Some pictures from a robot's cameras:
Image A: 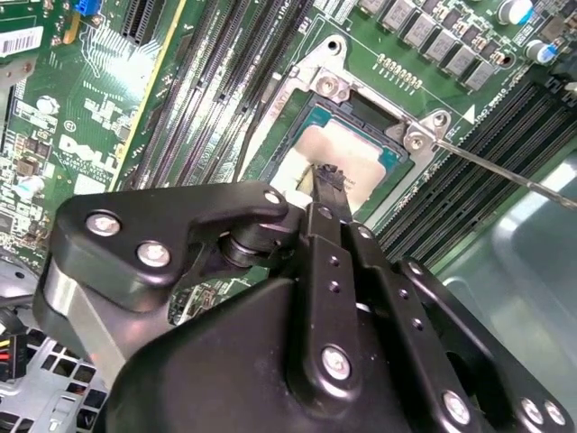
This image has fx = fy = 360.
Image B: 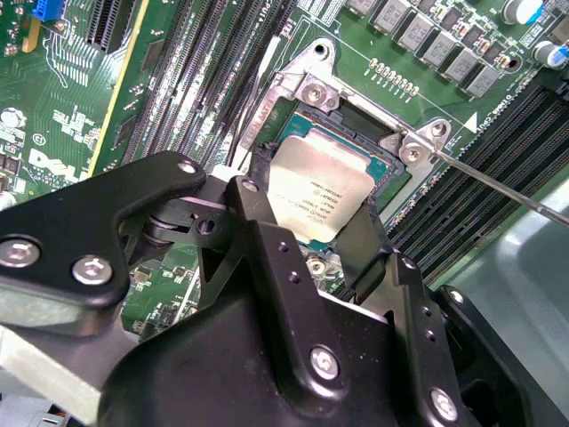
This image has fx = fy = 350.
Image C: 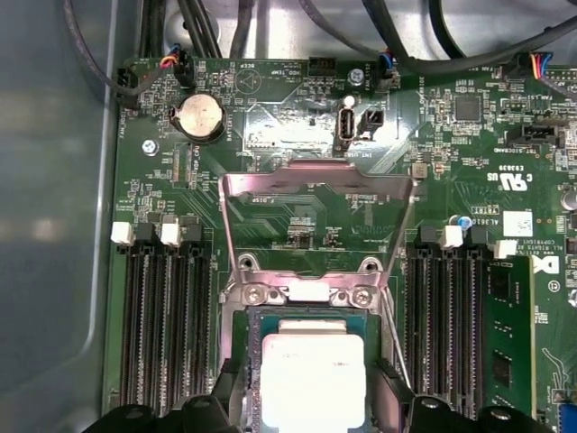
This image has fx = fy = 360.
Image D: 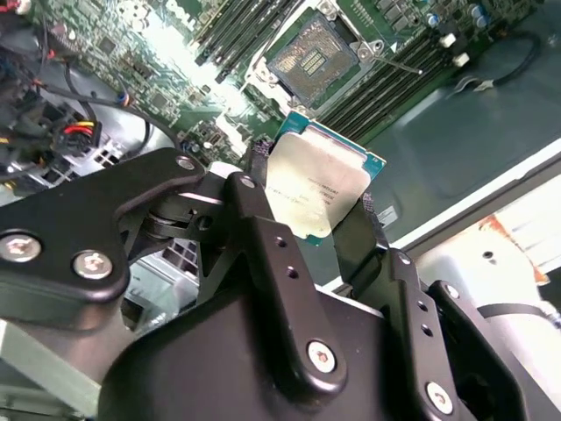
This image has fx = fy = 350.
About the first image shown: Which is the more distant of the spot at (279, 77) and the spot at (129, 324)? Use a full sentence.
Between the spot at (279, 77) and the spot at (129, 324), the object deeper in the scene is the spot at (279, 77).
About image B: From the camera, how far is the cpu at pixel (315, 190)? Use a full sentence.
The z-distance from the camera to the cpu at pixel (315, 190) is 15 cm.
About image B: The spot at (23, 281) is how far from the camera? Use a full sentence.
Measured from the camera, the spot at (23, 281) is 5 cm away.
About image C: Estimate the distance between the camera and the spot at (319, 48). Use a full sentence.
The camera's distance to the spot at (319, 48) comes out to 18 cm.
